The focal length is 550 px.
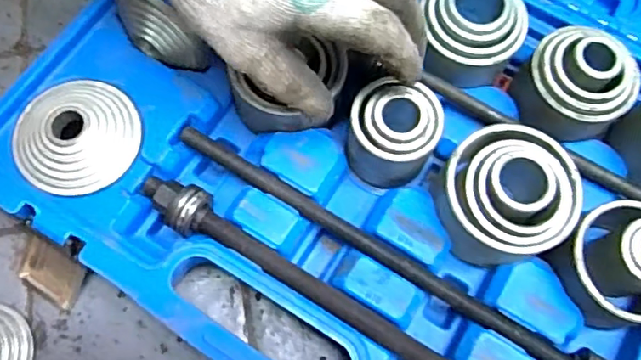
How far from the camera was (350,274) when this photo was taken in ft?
1.195

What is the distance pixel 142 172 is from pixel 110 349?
0.127 m

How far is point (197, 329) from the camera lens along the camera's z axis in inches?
13.39

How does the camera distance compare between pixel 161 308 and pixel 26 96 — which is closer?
pixel 161 308

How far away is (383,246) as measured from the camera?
0.373m

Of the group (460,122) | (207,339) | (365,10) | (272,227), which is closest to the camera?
(365,10)

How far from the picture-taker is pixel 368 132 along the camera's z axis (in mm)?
363

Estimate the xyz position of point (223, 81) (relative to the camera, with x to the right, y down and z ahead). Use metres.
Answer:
(-0.077, -0.078, 0.433)

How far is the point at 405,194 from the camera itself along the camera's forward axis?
382mm

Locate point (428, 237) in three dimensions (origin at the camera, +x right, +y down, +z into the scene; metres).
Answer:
(0.074, 0.039, 0.373)

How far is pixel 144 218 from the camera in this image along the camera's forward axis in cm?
38.9

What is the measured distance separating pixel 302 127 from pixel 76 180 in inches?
6.33

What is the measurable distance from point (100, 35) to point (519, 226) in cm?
33.3

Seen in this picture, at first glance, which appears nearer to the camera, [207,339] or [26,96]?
[207,339]

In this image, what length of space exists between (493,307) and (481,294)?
0.012m

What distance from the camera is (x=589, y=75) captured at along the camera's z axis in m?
0.376

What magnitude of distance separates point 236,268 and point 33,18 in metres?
0.297

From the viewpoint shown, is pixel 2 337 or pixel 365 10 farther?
pixel 2 337

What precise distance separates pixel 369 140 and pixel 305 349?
0.155 meters

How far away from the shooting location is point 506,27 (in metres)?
0.394

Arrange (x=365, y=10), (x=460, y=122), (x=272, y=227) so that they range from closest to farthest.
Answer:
(x=365, y=10) → (x=272, y=227) → (x=460, y=122)

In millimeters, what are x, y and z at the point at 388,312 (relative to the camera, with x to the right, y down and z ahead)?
(44, 87, 359)

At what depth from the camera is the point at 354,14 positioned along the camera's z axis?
0.969ft
